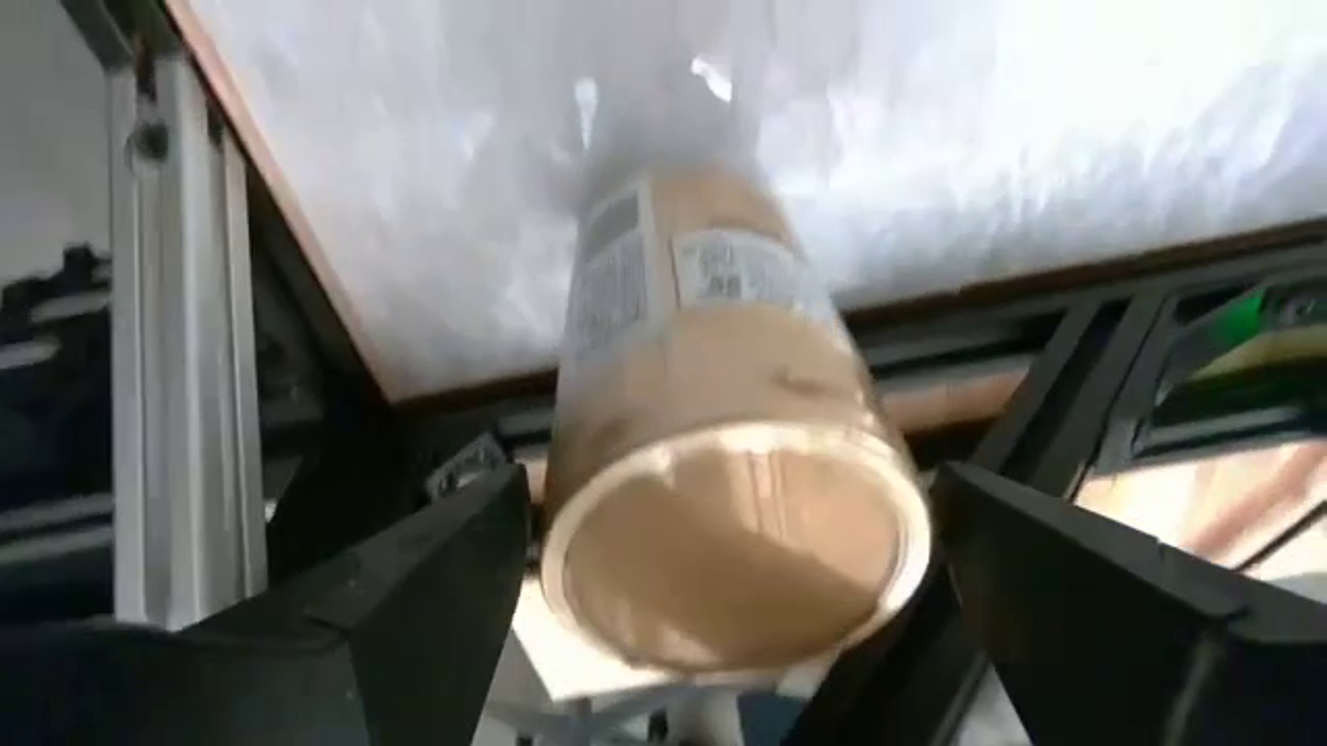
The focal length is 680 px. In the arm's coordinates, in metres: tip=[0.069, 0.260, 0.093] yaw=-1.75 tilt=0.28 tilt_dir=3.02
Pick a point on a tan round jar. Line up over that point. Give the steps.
Tan round jar: at (716, 438)
Going straight down, the gripper lands at: (734, 489)
Error right in the picture ≈ -0.005 m
Error up in the picture ≈ 0.021 m
Picture right, in the arm's axes = (cos(yaw), sin(yaw)) = (cos(-1.75), sin(-1.75)) = (-0.178, -0.984)
Picture up, in the arm's axes = (-sin(yaw), cos(yaw)) = (0.984, -0.178)
Move = error right · picture right + error up · picture up = -0.005 · (-0.178, -0.984) + 0.021 · (0.984, -0.178) = (0.022, 0.001) m
New position = tip + move = (0.069, 0.260) + (0.022, 0.001) = (0.091, 0.261) m
Length of the move = √(0.022² + 0.001²) = 0.022 m
Lined up to begin with (within 0.02 m)? 0.022 ≥ 0.02, so no
